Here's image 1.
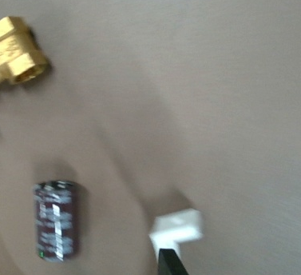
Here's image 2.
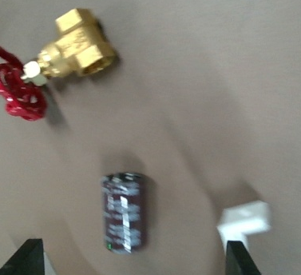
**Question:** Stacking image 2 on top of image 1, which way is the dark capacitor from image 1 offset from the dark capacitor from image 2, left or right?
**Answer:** left

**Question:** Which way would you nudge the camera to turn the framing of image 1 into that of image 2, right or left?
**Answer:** left

